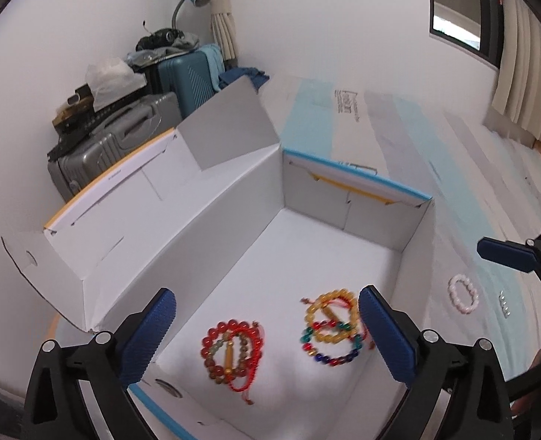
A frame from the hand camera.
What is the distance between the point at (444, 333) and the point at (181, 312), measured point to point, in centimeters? 36.1 cm
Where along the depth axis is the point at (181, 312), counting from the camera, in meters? 0.247 m
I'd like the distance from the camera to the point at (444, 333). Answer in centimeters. 22.1 cm
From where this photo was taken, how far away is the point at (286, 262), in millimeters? 324 mm
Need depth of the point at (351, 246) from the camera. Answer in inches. 13.3 in
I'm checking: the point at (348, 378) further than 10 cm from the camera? Yes
